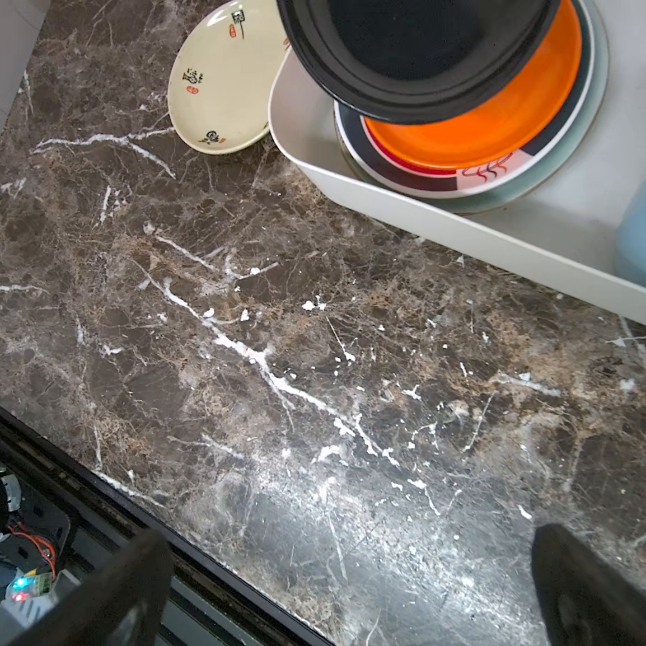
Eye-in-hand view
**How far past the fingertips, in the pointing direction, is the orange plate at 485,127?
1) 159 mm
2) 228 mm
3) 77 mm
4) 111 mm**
2

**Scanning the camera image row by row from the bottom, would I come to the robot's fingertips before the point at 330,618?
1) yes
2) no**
2

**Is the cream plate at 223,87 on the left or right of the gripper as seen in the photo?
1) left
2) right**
1

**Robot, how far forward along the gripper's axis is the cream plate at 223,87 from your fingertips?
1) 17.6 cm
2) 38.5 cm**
2

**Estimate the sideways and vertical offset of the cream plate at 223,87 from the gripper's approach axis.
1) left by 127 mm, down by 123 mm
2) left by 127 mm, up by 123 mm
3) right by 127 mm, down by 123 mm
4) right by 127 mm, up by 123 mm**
2

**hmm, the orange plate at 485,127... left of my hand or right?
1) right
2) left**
1

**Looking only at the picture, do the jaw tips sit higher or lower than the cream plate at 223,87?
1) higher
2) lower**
2

